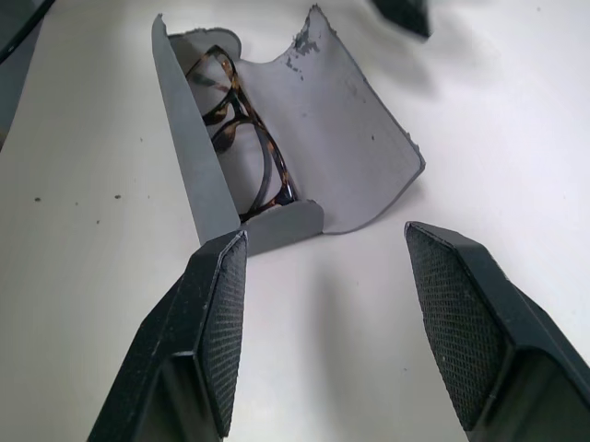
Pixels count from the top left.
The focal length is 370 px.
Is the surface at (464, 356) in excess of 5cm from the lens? Yes.
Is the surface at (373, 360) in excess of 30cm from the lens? No.
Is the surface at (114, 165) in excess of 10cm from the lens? Yes.
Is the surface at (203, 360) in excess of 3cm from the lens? Yes.
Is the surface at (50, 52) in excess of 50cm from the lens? No.
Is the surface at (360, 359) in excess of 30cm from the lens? No.
